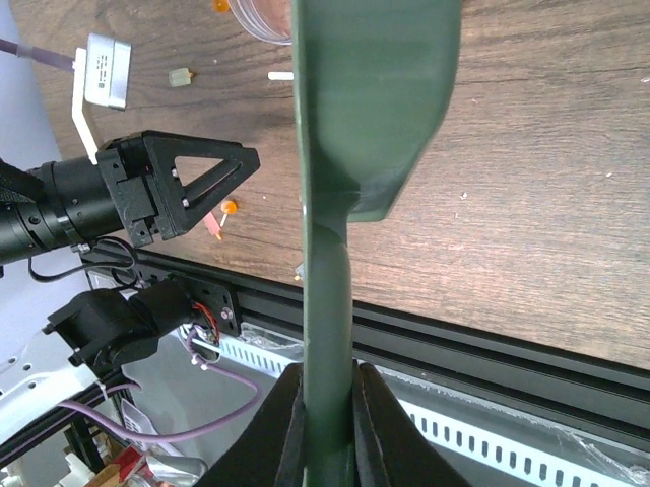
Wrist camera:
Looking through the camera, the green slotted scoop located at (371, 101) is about 2.8 inches away.
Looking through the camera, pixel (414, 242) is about 12.1 inches away.
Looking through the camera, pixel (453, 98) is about 9.9 inches away.
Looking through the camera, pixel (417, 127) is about 3.0 inches away.
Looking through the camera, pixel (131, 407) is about 31.7 inches away.
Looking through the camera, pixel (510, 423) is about 12.2 inches away.
